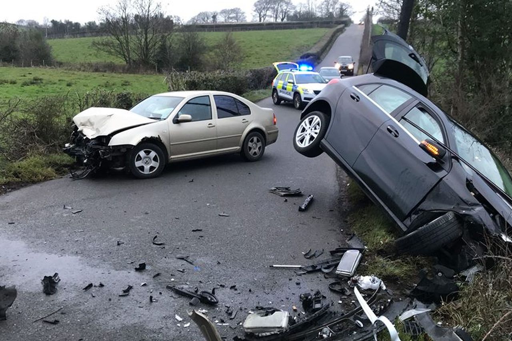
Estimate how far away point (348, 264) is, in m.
4.56
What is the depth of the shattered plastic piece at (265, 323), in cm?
332.6
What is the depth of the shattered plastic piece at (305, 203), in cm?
672.9
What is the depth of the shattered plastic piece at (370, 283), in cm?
421.1
